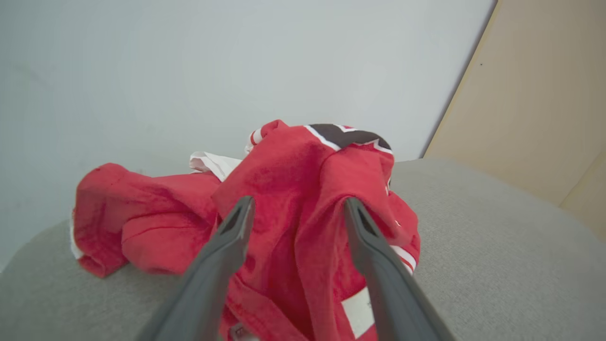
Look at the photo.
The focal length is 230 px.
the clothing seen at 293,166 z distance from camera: 13 cm
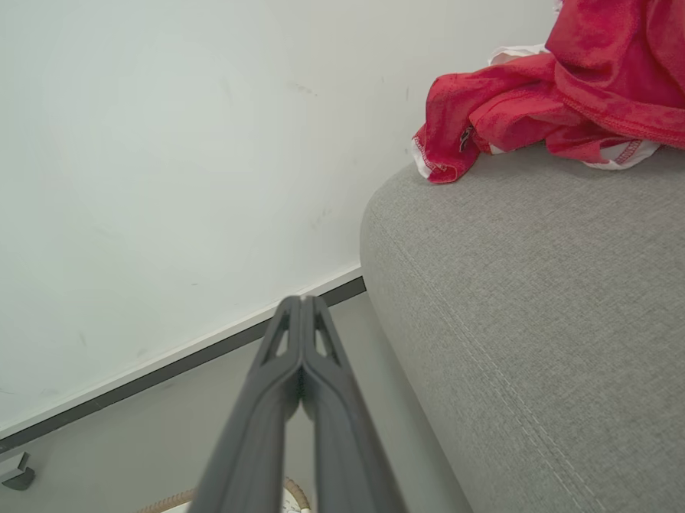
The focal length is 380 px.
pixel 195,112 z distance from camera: 60 cm
